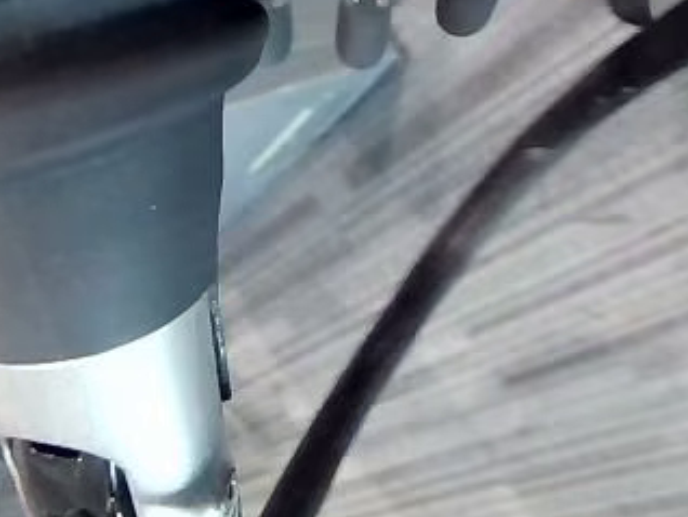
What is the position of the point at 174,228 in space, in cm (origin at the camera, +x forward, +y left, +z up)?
(7.2, 1.9, 0.3)

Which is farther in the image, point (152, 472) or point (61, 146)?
point (152, 472)

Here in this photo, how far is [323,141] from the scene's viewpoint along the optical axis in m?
0.73

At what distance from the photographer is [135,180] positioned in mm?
63

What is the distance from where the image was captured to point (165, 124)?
0.196ft

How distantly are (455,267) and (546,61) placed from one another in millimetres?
541

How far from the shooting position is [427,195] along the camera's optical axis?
712mm

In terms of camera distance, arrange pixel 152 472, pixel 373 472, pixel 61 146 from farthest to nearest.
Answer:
1. pixel 373 472
2. pixel 152 472
3. pixel 61 146

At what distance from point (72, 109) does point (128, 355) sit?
4.1 cm

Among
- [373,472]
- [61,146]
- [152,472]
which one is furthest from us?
[373,472]

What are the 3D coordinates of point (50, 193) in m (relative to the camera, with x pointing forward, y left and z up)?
(0.058, 0.027, 0.006)

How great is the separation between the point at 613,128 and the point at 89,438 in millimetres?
596

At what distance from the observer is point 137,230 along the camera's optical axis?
0.223ft

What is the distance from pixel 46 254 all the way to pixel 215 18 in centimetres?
2.9

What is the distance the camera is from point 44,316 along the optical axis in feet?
0.24

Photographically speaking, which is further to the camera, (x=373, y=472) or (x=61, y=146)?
(x=373, y=472)

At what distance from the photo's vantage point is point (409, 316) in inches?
4.16

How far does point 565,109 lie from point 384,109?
0.60 metres

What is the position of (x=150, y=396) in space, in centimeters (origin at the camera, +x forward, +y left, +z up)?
(9.0, 2.7, -1.9)

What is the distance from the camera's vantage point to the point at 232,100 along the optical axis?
1.235 feet

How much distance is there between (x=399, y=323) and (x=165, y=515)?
5.1 cm

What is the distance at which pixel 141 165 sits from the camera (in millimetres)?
62
